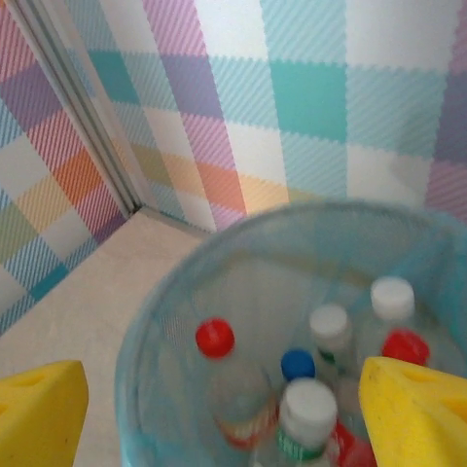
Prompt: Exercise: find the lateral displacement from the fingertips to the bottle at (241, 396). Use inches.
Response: That's 0.8 inches to the right.

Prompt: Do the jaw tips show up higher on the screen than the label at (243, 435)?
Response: Yes.

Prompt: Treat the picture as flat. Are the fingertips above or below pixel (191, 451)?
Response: In the picture, the fingertips are above pixel (191, 451).

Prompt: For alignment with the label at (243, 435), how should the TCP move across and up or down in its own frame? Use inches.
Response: Move the gripper 0.9 inches to the right and 9.2 inches down.

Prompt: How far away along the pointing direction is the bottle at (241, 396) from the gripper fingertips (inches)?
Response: It's 6.3 inches.

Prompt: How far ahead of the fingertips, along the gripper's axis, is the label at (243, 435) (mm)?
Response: 155 millimetres ahead.

